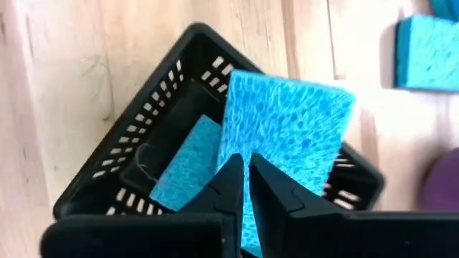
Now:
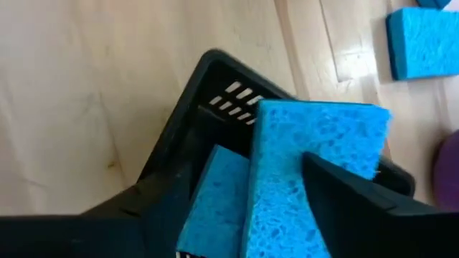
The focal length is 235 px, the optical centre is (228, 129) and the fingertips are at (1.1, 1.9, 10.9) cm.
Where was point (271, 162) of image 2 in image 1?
[234, 128]
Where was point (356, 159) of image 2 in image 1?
[320, 138]
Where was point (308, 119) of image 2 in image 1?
[272, 90]
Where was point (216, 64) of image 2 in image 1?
[200, 37]
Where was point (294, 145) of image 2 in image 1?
[257, 115]
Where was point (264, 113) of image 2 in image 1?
[231, 80]
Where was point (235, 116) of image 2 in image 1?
[223, 93]
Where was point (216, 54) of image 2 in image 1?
[201, 27]
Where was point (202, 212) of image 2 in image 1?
[178, 171]
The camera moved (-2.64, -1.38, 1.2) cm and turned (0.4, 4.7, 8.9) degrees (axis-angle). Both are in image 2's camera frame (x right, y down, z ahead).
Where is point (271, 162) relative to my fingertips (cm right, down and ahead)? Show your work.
Match in image 1: (234, 128)
Lens distortion: small
With the camera's turn undone = (234, 128) rotated by (-0.4, -4.7, -8.9) degrees = (215, 130)
Disparity in x = 215 - 271 = -56 px
Pixels from centre = 215 - 228 = -13 px
Depth = (focal length * move right - pixels from centre * move ahead) / disparity = (235 * (-2.64) - (-13) * 1.2) / (-56) = (-620.4 - (-15.6)) / (-56) = -604.8 / (-56) = 10.8 cm
Right of the camera = (x - centre x) * depth / focal length = (271 - 228) * 10.8 / 235 = 2.0 cm
Down from the camera = (y - centre y) * depth / focal length = (162 - 129) * 10.8 / 235 = 1.5 cm
Offset = (right, down, depth) - fingertips = (2.0, 1.5, 10.8) - (1.1, 1.9, 10.9) = (0.9, -0.4, -0.1) cm
Between the fingers? yes
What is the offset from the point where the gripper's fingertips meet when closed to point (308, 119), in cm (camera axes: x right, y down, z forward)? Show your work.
Match in image 1: (272, 90)
Lens distortion: small
With the camera's turn undone = (272, 90) rotated by (-0.4, -4.7, -8.9) degrees = (246, 87)
Disparity in x = 246 - 308 = -62 px
Pixels from centre = 246 - 228 = 18 px
Depth = (focal length * move right - pixels from centre * move ahead) / disparity = (235 * (-2.64) - 18 * 1.2) / (-62) = (-620.4 - 21.6) / (-62) = -642 / (-62) = 10.4 cm
Right of the camera = (x - centre x) * depth / focal length = (308 - 228) * 10.4 / 235 = 3.5 cm
Down from the camera = (y - centre y) * depth / focal length = (119 - 129) * 10.4 / 235 = -0.4 cm
Offset = (right, down, depth) - fingertips = (3.5, -0.4, 10.4) - (1.1, 1.9, 10.9) = (2.4, -2.3, -0.5) cm
Between the fingers? no
